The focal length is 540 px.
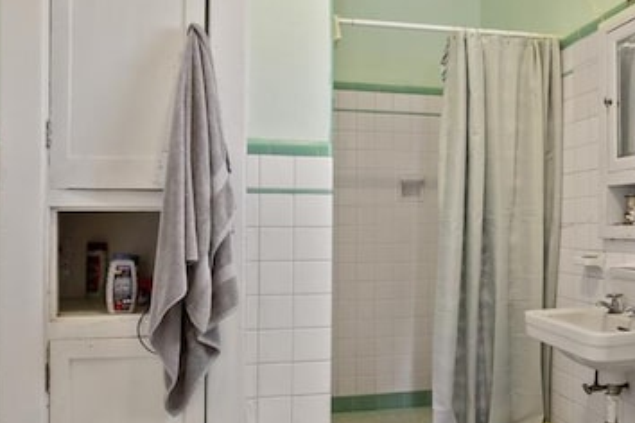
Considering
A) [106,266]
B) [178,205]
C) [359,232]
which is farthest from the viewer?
[359,232]

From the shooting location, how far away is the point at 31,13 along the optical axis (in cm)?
164

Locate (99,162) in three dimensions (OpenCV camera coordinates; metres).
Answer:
(-0.61, -0.14, 1.63)

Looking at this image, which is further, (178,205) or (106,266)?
(106,266)

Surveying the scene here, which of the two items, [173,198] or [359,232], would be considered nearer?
[173,198]

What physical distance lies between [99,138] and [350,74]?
1.62 meters

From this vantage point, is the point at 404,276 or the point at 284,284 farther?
the point at 404,276

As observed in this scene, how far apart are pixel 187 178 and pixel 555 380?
68.9 inches

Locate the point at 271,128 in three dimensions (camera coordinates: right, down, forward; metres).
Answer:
(-0.13, -0.26, 1.72)

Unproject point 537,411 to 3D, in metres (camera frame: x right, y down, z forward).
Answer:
(0.96, 0.87, 2.21)

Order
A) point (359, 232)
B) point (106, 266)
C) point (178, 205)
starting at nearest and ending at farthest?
point (178, 205)
point (106, 266)
point (359, 232)

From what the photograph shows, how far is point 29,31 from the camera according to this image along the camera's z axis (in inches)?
64.4

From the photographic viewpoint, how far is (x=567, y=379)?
212 cm

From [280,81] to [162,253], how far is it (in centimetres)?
64

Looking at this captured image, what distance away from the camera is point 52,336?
163 cm

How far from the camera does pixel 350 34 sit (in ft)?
9.72

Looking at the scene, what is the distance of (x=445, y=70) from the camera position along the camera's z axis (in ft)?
7.54

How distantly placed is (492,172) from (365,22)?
83cm

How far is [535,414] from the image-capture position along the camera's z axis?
7.26ft

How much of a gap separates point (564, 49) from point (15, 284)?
7.24 ft

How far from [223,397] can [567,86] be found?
183 centimetres

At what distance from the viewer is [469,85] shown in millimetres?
2243

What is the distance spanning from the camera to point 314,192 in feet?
5.62
